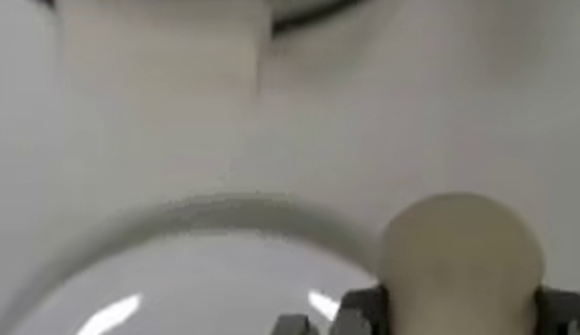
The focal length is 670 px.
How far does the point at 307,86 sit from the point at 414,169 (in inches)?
3.82

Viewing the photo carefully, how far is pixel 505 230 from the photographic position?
21.8 cm

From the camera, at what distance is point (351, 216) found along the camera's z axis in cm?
46.8

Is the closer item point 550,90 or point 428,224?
point 428,224

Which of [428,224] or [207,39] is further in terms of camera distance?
[207,39]

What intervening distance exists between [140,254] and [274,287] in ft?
0.28

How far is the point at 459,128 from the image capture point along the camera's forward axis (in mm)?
475

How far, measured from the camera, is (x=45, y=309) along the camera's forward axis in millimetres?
446

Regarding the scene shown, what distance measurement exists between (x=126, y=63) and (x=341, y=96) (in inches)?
8.61

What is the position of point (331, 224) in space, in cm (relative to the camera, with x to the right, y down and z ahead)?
(3.0, 3.9, 46.7)

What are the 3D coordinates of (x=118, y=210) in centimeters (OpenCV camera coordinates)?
(-10.9, 2.7, 46.9)

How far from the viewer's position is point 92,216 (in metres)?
0.47

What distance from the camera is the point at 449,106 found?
47.8 cm

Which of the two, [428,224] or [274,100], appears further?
[274,100]

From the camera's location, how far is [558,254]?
46.4 cm

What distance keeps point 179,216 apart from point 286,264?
7.8cm

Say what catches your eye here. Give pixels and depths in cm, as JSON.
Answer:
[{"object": "bun", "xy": [459, 273], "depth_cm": 21.3}]

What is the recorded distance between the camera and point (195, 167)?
47.3cm
